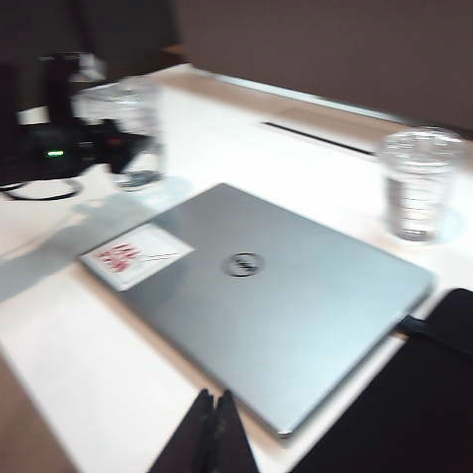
If a sorter got both items wrong, which would it have put in the 'small' bin: the cup at (422, 158) or the silver-grey Dell laptop at (277, 301)?
=> The silver-grey Dell laptop
Sorting the cup at (422, 158) and the silver-grey Dell laptop at (277, 301) by pixel row counted from the top, largest first, which ends up first in the list: the cup at (422, 158) or the silver-grey Dell laptop at (277, 301)?
=> The silver-grey Dell laptop
Would a positive result for the width of the silver-grey Dell laptop at (277, 301) minus the width of the cup at (422, 158) indicate a calculation mistake?
=> No
To set a cup down right next to the cup at (422, 158), which side of the image should it go on, left or right?
=> Right
Splitting the image down the middle and listing items per half, on which half's list, left or right, does the cup at (422, 158) not appear?
=> Left
